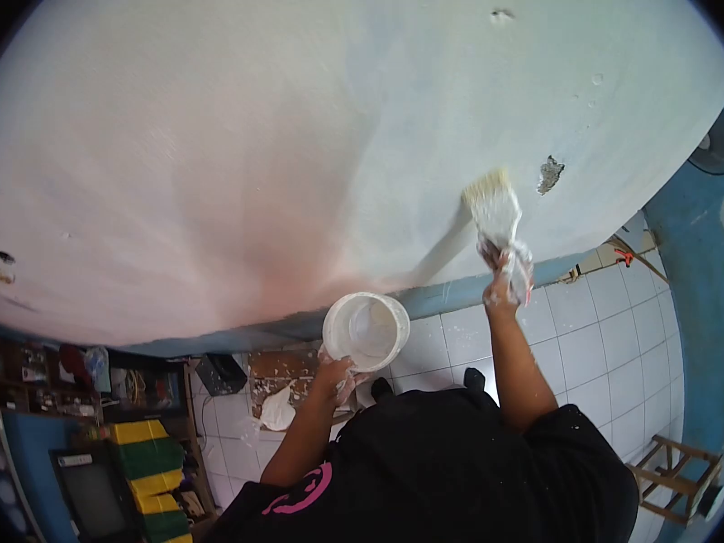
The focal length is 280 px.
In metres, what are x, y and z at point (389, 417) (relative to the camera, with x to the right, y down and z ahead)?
(0.131, 0.698, 1.198)

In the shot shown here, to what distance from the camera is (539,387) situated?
32.5 cm

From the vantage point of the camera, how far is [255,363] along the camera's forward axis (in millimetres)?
945

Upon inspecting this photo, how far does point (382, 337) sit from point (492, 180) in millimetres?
430

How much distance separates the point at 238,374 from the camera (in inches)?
56.28

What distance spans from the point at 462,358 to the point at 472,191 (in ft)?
3.51

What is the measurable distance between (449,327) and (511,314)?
0.99 m

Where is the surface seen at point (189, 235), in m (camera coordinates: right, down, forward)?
(-0.241, -0.052, 0.333)

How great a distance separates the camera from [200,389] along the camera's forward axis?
1589 mm

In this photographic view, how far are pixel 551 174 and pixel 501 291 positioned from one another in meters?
0.22

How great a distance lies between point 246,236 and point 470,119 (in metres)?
0.33

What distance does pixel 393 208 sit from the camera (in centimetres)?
39.0

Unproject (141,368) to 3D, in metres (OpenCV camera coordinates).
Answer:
(-1.334, 0.567, 1.214)

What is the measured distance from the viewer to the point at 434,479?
1227 mm

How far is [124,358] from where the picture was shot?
1.12m

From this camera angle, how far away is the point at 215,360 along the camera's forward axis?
136.7 centimetres

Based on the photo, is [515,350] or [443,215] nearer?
[515,350]

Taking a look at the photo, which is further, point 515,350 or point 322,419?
point 322,419

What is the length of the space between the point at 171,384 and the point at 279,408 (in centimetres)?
115.0

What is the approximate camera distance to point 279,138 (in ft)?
0.76
